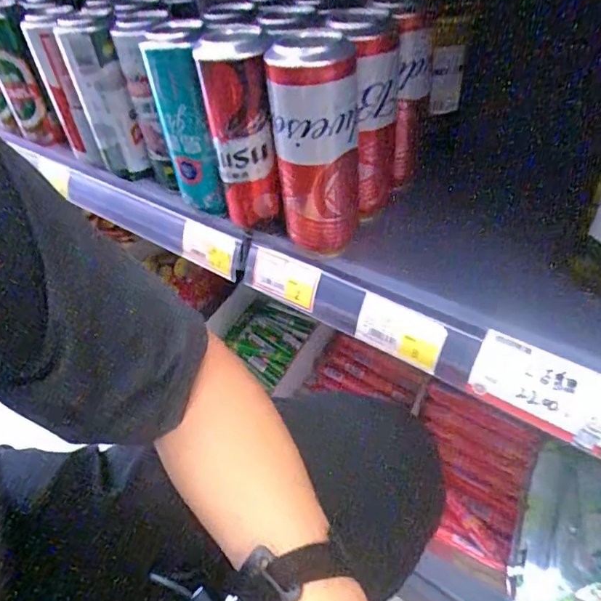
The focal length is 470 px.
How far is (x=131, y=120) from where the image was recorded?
49.1cm

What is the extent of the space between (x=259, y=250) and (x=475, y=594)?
1.557ft

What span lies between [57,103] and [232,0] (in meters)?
0.269

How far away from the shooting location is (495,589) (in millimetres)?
534

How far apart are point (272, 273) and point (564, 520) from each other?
16.64 inches

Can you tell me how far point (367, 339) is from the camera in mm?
387

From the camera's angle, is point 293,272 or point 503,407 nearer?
point 503,407

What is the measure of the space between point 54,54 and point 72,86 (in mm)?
32

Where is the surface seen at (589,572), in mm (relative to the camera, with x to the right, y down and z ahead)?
(283, 266, 456)

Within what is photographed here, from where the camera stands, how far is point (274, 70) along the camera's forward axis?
311 millimetres

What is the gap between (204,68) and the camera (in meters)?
0.363

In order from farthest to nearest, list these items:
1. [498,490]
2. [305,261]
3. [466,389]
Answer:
[498,490]
[305,261]
[466,389]

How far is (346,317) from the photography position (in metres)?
0.396

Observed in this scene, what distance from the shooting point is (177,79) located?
0.385 m

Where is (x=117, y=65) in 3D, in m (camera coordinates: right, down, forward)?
(-0.175, -0.225, 0.454)

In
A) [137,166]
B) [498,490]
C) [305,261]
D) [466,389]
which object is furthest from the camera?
[498,490]

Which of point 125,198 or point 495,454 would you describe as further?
point 495,454

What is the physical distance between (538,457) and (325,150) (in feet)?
1.598

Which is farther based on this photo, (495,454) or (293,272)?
(495,454)

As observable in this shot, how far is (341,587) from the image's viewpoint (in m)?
0.255

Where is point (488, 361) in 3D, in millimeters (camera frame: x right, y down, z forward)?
(132, 43, 330)

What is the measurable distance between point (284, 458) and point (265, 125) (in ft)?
0.828

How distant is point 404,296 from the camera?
36.8 centimetres
